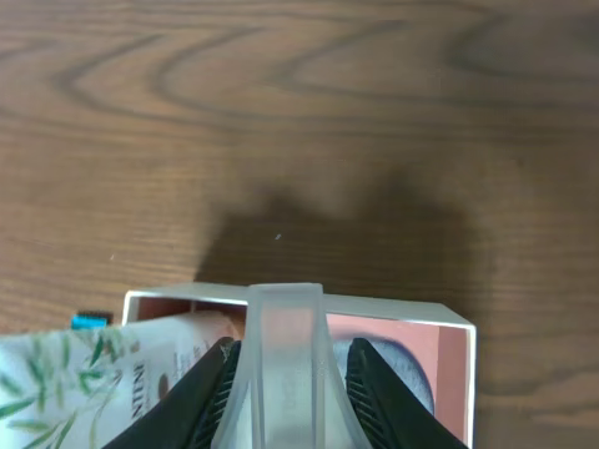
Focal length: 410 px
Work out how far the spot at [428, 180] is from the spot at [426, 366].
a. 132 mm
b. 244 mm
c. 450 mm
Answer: a. 132 mm
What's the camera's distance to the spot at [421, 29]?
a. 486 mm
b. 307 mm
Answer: b. 307 mm
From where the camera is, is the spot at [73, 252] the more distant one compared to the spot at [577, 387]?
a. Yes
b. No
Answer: a. Yes
